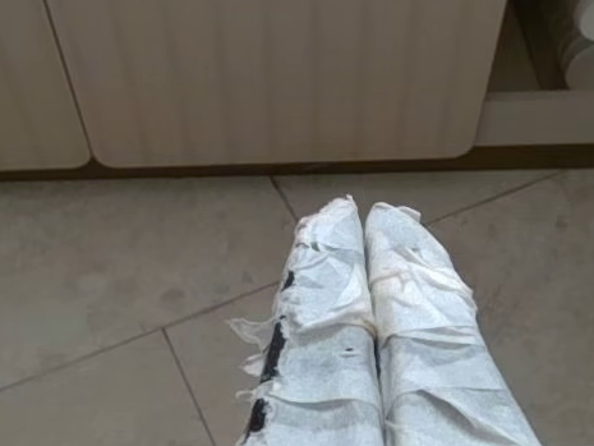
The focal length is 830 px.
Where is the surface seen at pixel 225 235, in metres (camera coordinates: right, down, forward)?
(-0.082, 0.015, 0.952)

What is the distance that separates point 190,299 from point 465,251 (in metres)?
0.308

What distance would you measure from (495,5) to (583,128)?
23.8cm

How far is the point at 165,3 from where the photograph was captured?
77.2 cm

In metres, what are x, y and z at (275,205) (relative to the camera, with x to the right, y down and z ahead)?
(-0.026, -0.020, 0.979)

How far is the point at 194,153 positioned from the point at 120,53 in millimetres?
158

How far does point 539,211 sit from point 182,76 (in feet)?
1.429

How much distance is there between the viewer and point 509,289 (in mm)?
900

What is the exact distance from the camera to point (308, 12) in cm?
78.4

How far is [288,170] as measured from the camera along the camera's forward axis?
1.011m

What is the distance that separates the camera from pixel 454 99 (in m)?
0.879

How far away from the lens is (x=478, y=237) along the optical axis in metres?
0.947

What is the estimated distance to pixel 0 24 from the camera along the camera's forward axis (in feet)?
2.573

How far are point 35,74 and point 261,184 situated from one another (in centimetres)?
29.0

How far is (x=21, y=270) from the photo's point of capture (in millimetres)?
924

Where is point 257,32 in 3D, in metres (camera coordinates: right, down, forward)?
(-0.038, -0.179, 0.802)

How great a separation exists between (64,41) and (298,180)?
0.323 metres

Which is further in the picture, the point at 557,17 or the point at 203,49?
the point at 557,17

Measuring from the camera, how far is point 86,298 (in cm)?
90.1
